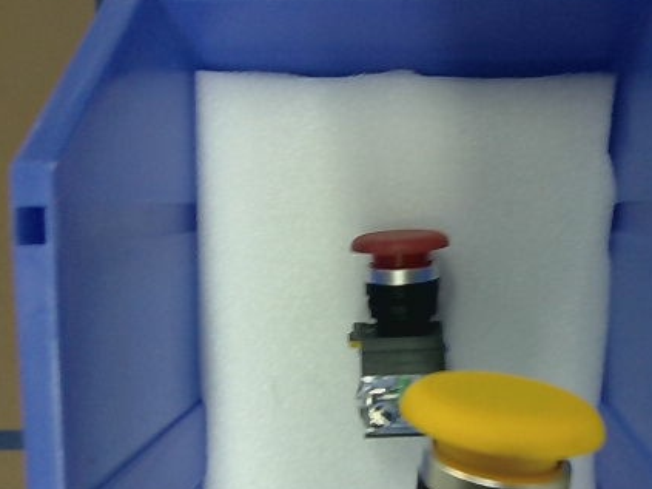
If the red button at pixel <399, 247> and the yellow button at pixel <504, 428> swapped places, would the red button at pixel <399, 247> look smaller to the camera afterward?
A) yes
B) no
B
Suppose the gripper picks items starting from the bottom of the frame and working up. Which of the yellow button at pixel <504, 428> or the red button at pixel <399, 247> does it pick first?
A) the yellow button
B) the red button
A
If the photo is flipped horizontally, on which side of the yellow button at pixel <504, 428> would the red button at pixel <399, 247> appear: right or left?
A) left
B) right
B
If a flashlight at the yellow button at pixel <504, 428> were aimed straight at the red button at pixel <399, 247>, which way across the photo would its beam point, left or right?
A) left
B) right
A
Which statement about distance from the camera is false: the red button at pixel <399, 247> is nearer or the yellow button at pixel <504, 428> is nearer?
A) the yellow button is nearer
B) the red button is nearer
B
